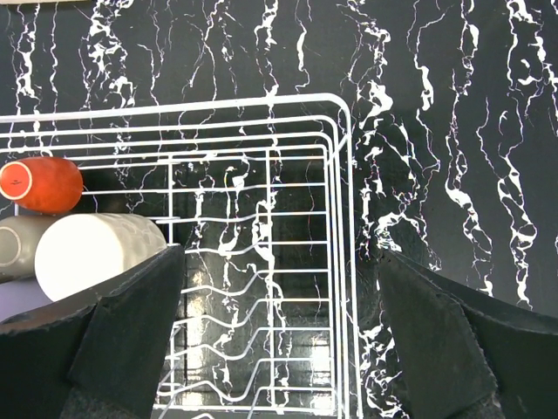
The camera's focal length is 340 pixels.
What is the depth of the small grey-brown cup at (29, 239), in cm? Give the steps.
Physical size ~ 6.2 cm
Opposite edges: (29, 216), (29, 275)
Size in the image = 275 - 216 = 59 px
Depth = focal length * physical size / size in the image = 340 * 6.2 / 59 = 35.7 cm
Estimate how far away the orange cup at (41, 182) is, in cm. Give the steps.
Physical size ~ 5.8 cm
Opposite edges: (41, 156), (41, 212)
Size in the image = 212 - 156 = 56 px
Depth = focal length * physical size / size in the image = 340 * 5.8 / 56 = 35.2 cm
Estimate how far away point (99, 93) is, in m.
0.424
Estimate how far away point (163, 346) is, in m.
0.125
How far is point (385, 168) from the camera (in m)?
0.381
